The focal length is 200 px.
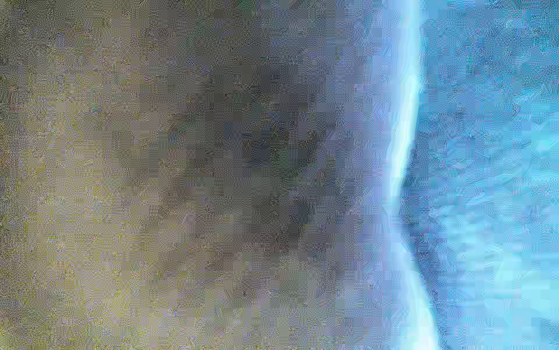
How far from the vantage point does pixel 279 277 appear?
49mm

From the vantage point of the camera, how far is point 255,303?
0.047 metres

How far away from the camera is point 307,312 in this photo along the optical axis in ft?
0.153

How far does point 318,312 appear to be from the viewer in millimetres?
47

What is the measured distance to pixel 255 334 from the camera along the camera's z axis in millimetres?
46

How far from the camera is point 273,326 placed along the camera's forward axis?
1.82 inches

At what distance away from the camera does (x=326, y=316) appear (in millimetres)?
47
